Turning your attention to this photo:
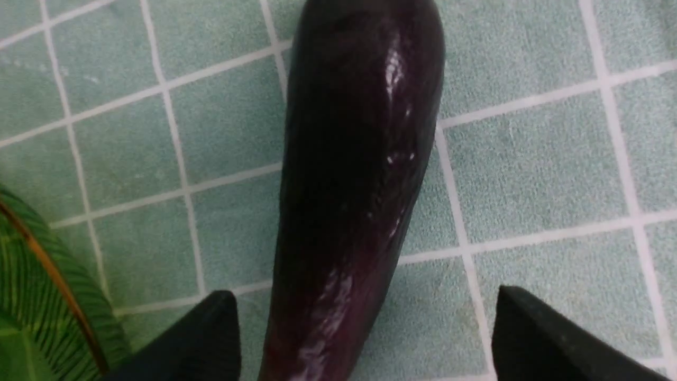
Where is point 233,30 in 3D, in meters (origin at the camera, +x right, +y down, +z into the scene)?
(-0.041, -0.060, 0.172)

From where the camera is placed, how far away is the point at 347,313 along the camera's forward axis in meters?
0.13

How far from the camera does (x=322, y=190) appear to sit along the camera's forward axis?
122 mm

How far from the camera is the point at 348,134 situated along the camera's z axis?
0.387 feet

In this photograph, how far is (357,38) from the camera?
11.6 cm

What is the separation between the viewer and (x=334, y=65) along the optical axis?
11.8 centimetres

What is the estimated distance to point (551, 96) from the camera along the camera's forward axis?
5.60 inches

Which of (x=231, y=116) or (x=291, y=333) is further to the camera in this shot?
(x=231, y=116)

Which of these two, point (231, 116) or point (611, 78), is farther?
point (231, 116)

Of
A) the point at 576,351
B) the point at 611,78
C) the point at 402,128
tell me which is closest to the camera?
the point at 576,351

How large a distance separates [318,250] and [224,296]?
0.03 m

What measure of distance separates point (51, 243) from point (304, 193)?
9.7 cm

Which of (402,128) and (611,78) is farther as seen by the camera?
(611,78)

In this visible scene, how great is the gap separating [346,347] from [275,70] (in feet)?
0.32

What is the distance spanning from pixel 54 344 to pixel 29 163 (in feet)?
0.25

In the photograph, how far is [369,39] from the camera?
0.379 ft

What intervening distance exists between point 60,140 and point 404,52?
152mm

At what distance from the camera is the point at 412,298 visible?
0.511ft

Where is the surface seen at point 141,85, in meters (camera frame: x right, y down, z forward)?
(-0.078, -0.043, 0.182)

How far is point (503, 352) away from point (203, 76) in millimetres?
136

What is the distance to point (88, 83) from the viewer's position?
0.621ft

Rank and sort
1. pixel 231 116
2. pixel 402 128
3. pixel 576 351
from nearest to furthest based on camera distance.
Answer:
pixel 576 351
pixel 402 128
pixel 231 116

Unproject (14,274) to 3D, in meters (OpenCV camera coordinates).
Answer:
(-0.139, 0.031, 0.200)
